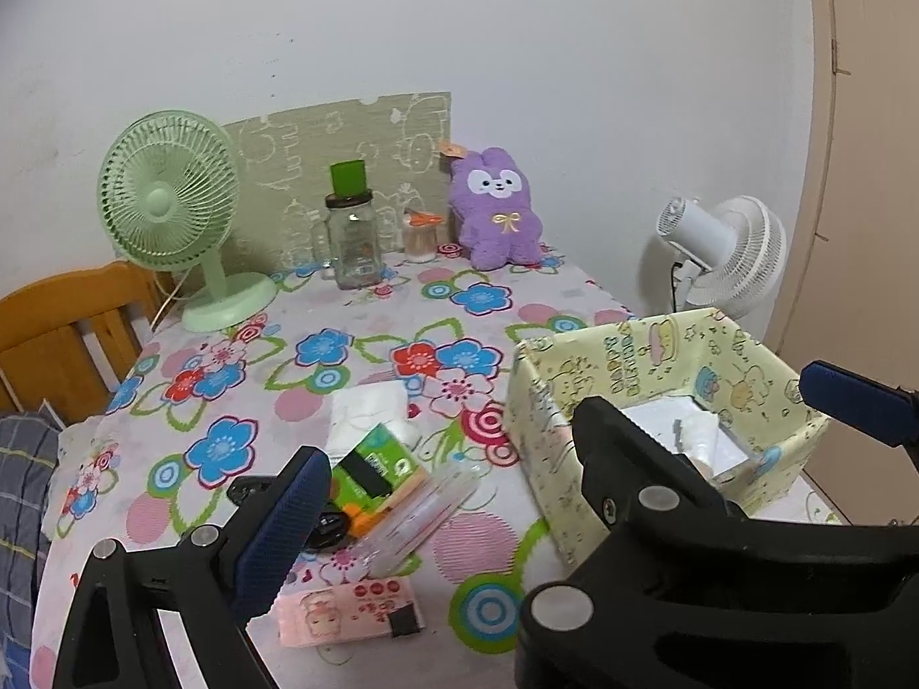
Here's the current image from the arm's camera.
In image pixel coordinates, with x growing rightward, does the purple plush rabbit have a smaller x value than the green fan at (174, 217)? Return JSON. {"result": "no"}
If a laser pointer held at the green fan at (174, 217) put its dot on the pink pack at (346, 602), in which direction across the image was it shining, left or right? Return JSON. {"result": "right"}
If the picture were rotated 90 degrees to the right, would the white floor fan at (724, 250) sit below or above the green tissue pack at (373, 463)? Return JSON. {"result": "below"}
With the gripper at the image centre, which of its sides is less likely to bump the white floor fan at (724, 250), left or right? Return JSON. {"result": "left"}
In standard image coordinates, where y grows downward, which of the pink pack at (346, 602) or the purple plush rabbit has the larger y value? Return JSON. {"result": "the pink pack"}
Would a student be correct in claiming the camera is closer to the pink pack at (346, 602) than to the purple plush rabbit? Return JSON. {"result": "yes"}
